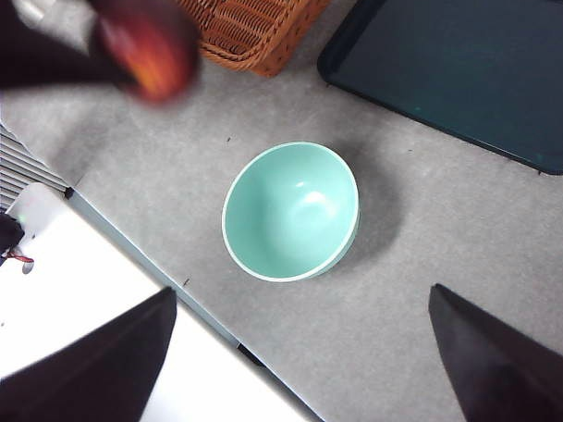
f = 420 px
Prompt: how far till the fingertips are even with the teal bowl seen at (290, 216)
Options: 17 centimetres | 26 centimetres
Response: 26 centimetres

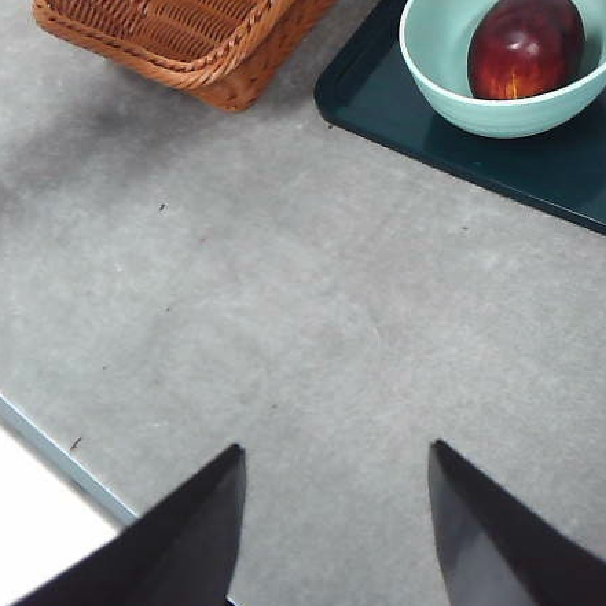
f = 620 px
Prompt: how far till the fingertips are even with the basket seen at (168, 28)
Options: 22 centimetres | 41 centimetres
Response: 41 centimetres

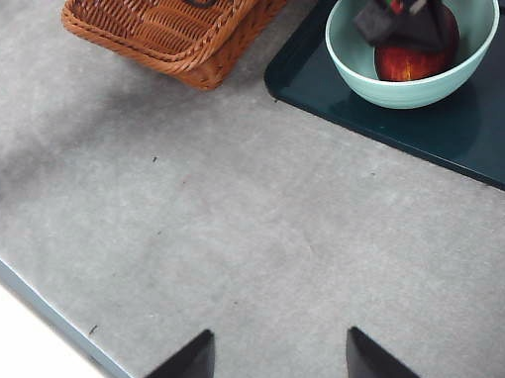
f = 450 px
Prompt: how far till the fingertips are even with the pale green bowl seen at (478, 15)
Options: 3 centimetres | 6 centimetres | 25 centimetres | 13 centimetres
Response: 25 centimetres

